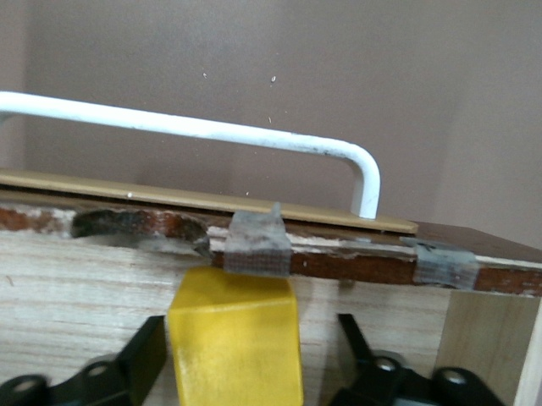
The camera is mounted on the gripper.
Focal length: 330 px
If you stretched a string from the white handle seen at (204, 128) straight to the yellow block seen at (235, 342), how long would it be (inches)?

Approximately 3.2 inches.

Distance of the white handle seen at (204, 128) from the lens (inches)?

I'd estimate 4.9 inches.

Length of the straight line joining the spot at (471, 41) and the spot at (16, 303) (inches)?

Approximately 14.4 inches.

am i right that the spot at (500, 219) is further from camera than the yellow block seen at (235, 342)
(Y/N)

Y

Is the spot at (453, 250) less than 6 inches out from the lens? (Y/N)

Y

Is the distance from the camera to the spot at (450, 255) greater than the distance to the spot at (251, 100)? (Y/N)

N

